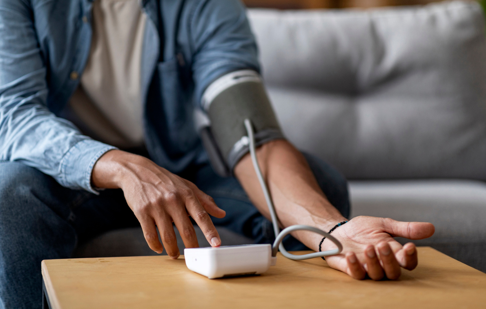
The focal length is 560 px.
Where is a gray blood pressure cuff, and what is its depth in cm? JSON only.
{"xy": [233, 116], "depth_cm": 92.6}
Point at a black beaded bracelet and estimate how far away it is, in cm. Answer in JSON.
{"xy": [329, 233], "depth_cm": 72.0}
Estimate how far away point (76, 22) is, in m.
0.99
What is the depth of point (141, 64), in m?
1.03
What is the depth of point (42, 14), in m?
0.94
